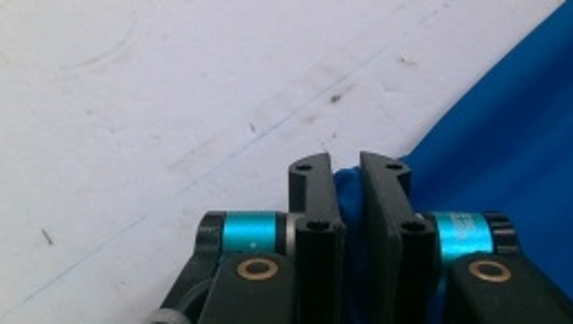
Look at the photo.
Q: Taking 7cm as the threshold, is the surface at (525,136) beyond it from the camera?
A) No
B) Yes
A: B) Yes
